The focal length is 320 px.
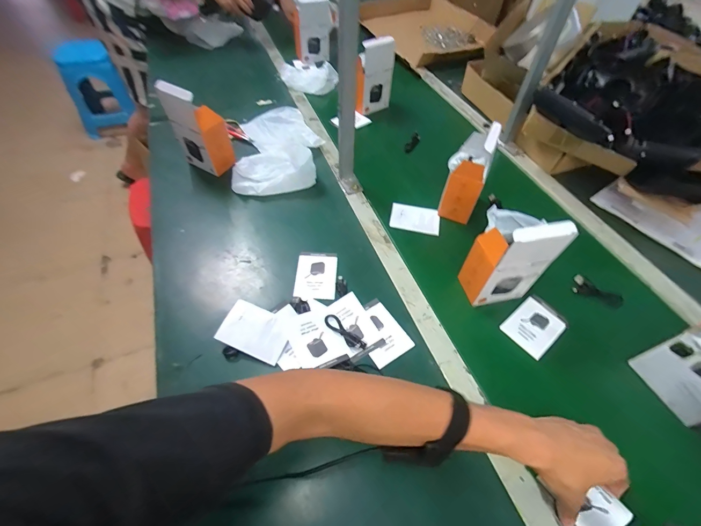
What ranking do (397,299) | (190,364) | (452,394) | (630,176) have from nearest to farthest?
1. (452,394)
2. (190,364)
3. (397,299)
4. (630,176)

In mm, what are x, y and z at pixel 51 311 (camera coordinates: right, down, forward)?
(-1258, 202, 1366)

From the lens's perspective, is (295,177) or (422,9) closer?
(295,177)

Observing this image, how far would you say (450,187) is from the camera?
2.028ft

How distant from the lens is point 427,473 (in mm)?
418

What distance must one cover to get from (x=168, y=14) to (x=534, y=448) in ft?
4.50

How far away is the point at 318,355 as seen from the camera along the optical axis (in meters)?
0.48

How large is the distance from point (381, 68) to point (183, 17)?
62.4 centimetres

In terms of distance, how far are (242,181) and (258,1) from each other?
714 mm

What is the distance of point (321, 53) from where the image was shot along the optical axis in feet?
3.38

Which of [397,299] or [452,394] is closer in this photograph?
[452,394]

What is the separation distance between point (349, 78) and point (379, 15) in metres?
1.04

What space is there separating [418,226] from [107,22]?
1.24 metres

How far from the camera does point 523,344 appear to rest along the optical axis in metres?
0.52

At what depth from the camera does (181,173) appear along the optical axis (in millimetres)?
691

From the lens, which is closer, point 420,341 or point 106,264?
point 420,341

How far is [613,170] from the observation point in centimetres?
63.9

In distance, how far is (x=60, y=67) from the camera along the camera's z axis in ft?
4.76

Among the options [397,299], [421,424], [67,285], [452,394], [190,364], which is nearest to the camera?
[421,424]

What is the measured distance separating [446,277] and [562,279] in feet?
0.68

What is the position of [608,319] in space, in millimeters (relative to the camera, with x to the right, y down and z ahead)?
(435, 94, 546)

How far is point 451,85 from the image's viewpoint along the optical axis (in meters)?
0.97

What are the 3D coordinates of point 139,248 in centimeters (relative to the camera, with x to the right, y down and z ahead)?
(-99.9, -6.7, 153.6)
